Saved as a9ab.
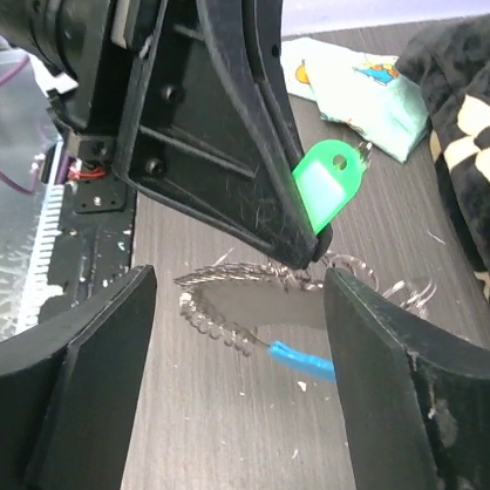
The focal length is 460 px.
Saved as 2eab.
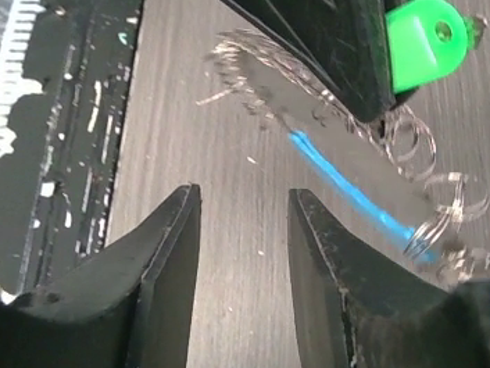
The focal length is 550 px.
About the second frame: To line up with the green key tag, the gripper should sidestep right.
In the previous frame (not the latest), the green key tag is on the right.
